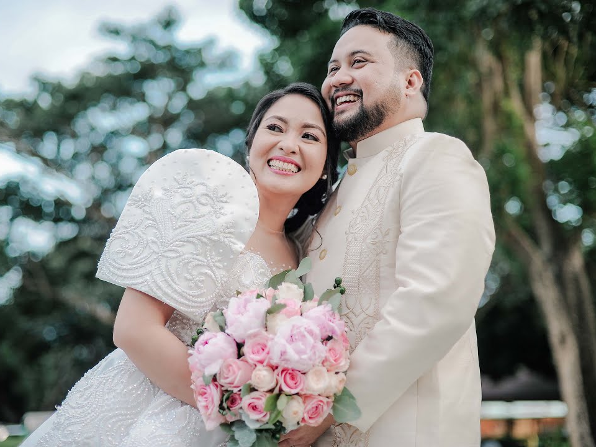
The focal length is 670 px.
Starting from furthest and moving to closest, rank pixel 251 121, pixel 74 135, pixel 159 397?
pixel 74 135
pixel 251 121
pixel 159 397

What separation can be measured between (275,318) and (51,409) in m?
23.3

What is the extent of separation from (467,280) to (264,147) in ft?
3.51

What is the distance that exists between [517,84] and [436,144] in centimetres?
975

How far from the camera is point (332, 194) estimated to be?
3.13 m

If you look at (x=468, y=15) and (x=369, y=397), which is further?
(x=468, y=15)

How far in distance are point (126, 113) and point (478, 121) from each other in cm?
1034

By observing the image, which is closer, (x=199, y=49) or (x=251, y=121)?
(x=251, y=121)

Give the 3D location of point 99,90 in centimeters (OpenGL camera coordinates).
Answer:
(-531, 354, -1780)

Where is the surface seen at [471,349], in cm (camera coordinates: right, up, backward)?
(69, -50, -269)

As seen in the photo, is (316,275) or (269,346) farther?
(316,275)

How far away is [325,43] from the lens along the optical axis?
10265 mm

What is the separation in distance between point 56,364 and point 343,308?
22.8 metres

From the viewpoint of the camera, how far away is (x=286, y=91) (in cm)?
309

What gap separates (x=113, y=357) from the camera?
9.26 ft

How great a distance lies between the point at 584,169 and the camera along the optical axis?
457 inches

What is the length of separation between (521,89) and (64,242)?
12.1m

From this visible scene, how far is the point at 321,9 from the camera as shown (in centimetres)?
1119

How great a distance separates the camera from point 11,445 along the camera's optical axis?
31.1 feet

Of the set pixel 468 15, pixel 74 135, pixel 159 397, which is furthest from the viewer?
pixel 74 135

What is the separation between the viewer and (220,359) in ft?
7.09

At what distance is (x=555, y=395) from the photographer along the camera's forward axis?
62.8 ft

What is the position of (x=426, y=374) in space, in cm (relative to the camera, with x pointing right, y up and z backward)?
(47, -56, -249)
